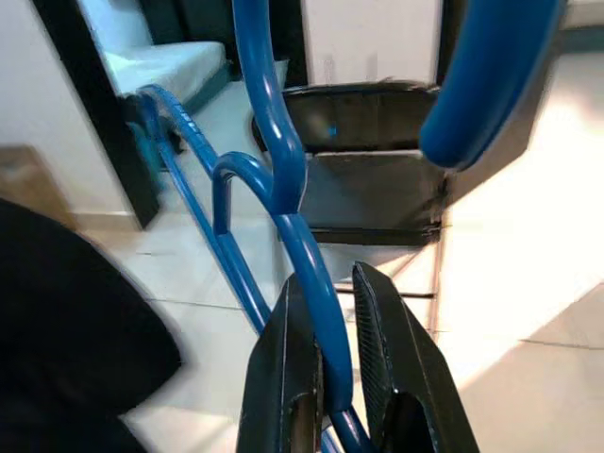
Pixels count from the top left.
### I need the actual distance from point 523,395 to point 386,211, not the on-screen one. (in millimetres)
511 mm.

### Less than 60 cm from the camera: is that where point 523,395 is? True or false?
False.

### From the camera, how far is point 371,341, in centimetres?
7.7 cm.

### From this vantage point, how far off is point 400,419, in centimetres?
6.7 cm.

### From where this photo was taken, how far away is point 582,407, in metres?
0.811 m.

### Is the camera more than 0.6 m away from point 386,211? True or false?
True.

